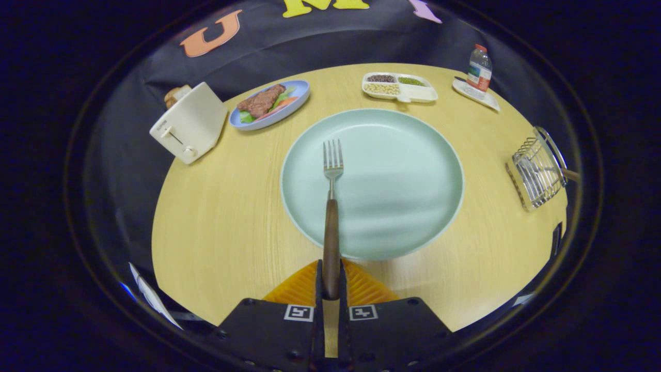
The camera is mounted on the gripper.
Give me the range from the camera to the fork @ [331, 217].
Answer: About 15.3 cm.
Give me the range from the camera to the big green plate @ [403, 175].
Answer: About 17.9 cm.
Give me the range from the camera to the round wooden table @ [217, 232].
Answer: About 18.7 cm.
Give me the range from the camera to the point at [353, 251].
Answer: About 14.5 cm.
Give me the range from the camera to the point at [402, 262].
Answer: About 13.6 cm.
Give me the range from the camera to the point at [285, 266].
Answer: About 15.3 cm.
